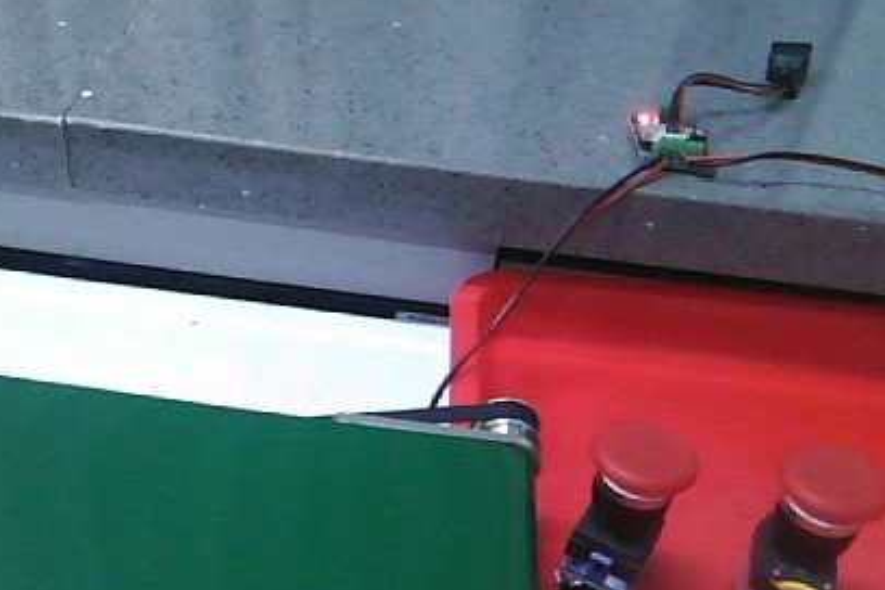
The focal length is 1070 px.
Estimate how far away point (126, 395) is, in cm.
41.2
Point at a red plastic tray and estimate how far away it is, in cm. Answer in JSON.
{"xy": [758, 372], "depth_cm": 54.4}
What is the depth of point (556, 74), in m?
0.582
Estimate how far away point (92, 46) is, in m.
0.580
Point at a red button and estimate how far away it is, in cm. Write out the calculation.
Position in the image: (640, 456)
Edges: (597, 436), (690, 482)
Apparent size = √((690 - 597)² + (482 - 436)²) = 104 px
True size ≈ 3.6 cm
Depth = focal length × true size / apparent size = 1070 × 3.6 / 104 = 37.0 cm
